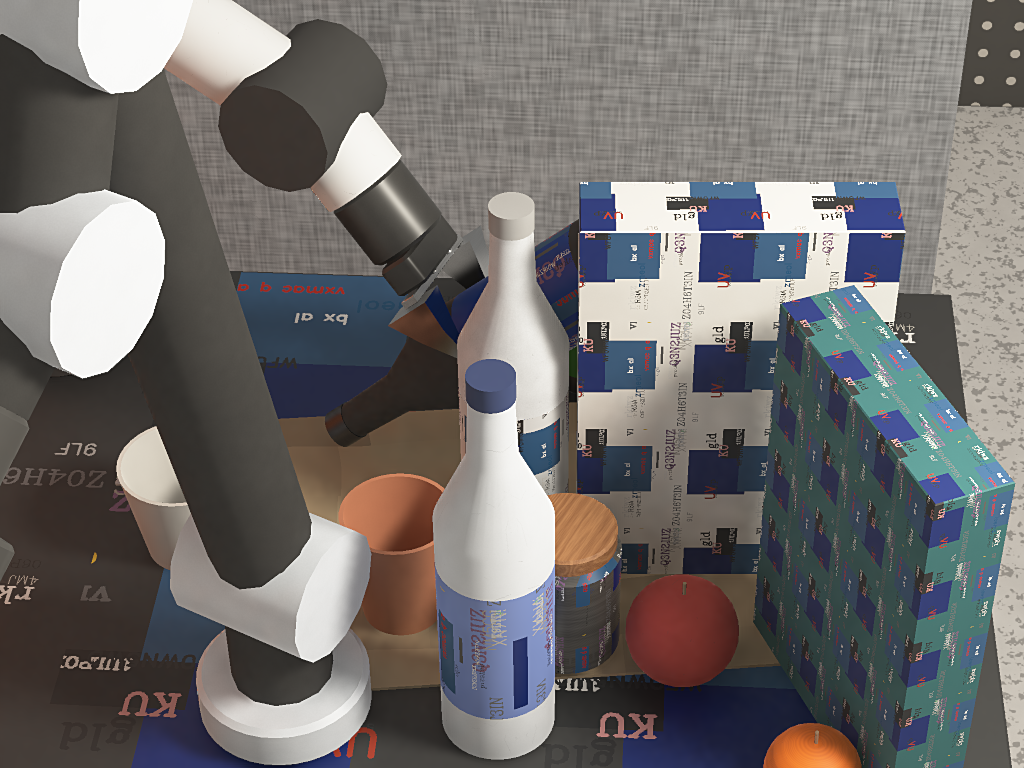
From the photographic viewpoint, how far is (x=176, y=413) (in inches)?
49.62

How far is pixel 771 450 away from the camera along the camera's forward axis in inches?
57.59

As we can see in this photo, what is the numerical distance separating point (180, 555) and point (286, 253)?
2.337ft

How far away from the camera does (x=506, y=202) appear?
57.00 inches

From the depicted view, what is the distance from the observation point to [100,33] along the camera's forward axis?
101.6cm

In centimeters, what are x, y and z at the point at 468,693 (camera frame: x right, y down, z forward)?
(-2.8, 20.0, 144.8)

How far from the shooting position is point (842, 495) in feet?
4.495

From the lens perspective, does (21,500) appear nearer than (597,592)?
No

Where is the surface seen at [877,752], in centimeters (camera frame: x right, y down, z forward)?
(23.1, 23.3, 141.7)

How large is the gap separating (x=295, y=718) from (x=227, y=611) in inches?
3.94

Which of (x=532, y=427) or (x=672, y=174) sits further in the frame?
(x=672, y=174)

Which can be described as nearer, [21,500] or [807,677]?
[807,677]

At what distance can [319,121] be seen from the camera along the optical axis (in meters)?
1.527

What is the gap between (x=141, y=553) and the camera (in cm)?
163.8

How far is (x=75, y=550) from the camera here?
1.641 m

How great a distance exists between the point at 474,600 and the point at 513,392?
0.149 meters

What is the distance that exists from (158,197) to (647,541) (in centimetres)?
57.3
